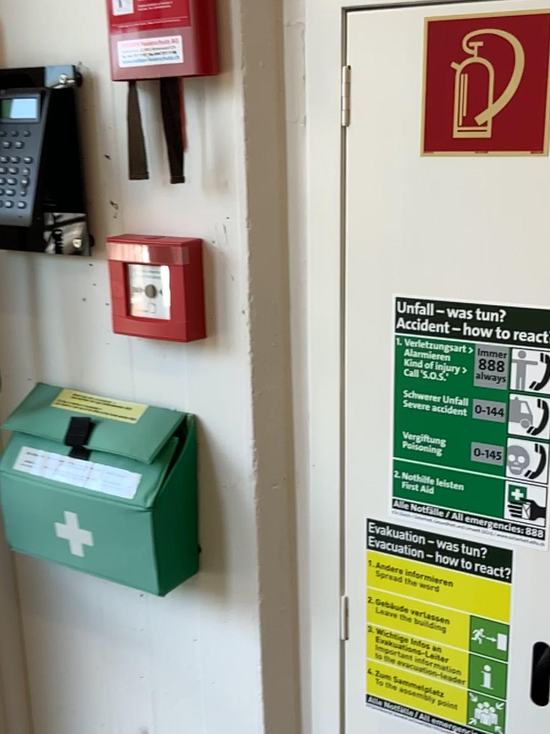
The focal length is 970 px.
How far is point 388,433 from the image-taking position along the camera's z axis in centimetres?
124

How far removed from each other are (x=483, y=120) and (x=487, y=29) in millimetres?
94

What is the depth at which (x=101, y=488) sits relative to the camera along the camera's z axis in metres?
1.35

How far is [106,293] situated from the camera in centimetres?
140

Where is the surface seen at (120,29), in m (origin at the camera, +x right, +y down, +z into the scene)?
(-0.19, -0.42, 1.23)

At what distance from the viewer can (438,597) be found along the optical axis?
1.25 m

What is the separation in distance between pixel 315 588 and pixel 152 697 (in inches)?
15.2

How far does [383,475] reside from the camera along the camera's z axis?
1255mm

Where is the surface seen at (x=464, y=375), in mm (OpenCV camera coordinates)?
(227, 10, 1154)

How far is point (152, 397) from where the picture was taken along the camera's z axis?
140 centimetres

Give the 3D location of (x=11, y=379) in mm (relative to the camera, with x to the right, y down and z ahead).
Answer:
(-420, 20, 1554)

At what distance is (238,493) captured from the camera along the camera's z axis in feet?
4.42

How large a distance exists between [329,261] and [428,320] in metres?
0.15

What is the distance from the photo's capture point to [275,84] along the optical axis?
1.19m

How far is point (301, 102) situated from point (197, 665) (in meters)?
0.84

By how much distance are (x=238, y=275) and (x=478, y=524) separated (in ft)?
1.43

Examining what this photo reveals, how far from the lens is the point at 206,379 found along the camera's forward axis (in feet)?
4.38
